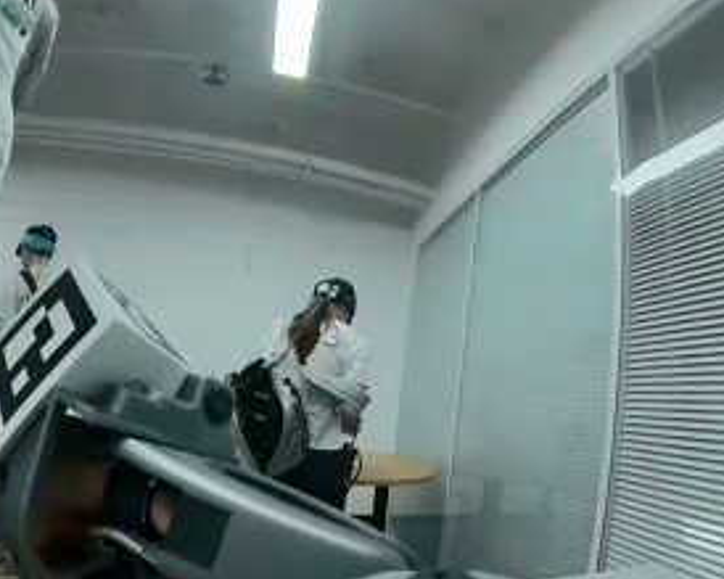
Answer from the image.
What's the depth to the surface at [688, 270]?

33.4 in

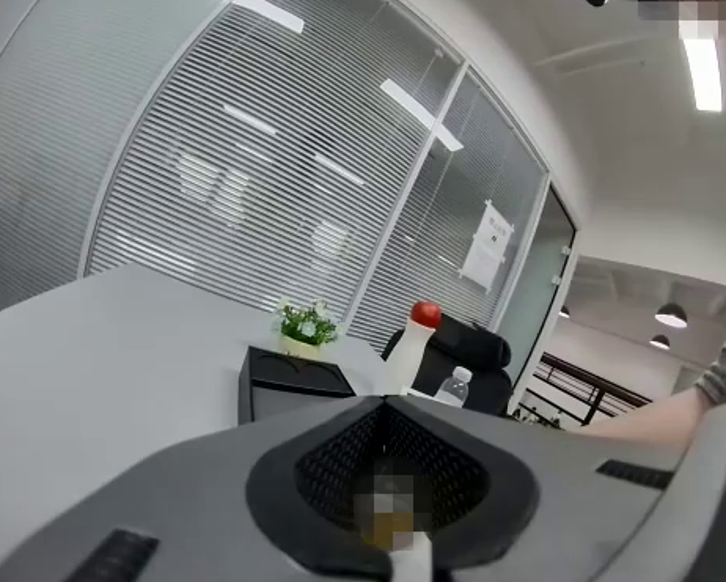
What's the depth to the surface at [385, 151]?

38.4 in

